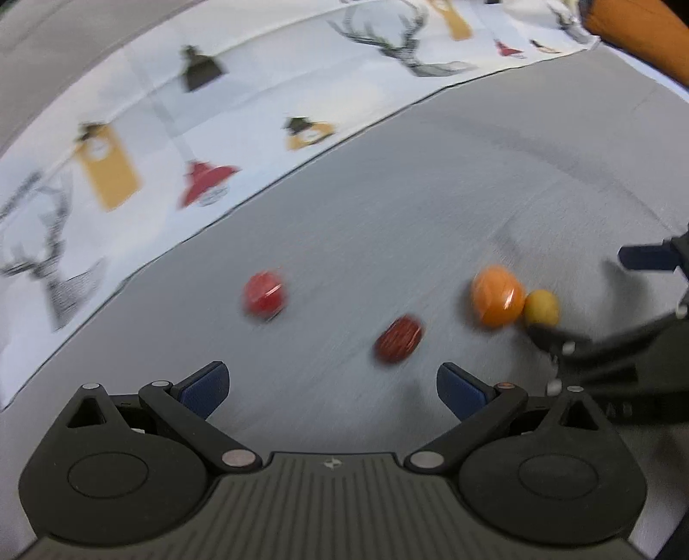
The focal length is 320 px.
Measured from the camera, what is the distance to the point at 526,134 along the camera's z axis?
277mm

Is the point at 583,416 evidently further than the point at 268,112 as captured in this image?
No

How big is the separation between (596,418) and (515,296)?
4.49 inches

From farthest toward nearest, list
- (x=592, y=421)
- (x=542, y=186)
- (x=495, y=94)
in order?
(x=495, y=94), (x=542, y=186), (x=592, y=421)

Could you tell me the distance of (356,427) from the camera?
0.551ft

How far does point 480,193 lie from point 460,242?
60 mm

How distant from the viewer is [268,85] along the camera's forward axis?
1.172ft

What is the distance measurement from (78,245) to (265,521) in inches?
17.01

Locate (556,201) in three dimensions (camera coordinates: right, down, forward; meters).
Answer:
(0.189, -0.073, 0.219)

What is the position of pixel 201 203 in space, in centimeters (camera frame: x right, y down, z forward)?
(-15.1, -9.4, 33.1)

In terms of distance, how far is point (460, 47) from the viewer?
418 mm

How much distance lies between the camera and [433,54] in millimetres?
409

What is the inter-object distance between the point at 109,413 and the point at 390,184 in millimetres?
268

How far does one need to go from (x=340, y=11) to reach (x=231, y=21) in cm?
16.1

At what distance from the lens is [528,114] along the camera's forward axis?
0.984 ft

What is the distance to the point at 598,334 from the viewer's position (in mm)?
152

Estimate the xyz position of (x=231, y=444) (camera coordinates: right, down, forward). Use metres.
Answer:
(-0.024, 0.036, 0.064)

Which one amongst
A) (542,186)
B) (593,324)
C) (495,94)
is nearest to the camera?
(593,324)

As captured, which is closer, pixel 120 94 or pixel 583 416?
pixel 583 416

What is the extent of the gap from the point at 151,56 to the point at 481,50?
21.45 inches

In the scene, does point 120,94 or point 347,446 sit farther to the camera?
point 120,94

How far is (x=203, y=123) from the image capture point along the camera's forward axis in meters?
0.344

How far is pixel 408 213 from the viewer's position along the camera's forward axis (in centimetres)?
25.0
